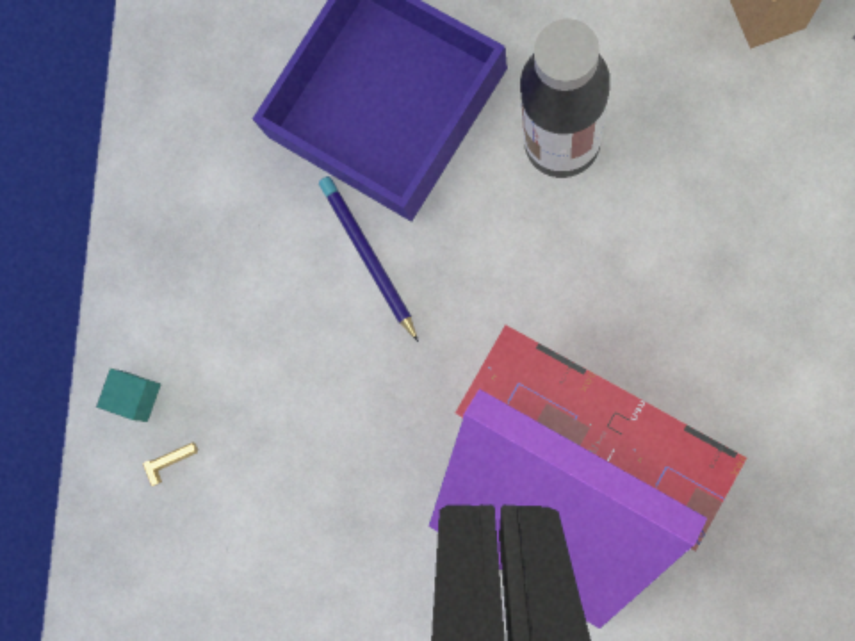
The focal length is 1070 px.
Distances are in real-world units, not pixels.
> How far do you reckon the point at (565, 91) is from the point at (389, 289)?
6.7 in
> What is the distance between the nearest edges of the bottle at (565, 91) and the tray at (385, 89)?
1.1 in
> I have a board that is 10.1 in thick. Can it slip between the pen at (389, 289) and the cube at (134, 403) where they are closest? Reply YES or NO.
NO
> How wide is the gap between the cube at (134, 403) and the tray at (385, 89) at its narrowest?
6.3 in
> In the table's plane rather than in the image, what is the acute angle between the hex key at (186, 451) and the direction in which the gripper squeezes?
24 deg
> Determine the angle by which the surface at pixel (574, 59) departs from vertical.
90 deg
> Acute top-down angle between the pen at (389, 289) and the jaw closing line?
59 deg
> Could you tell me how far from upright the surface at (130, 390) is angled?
89 deg
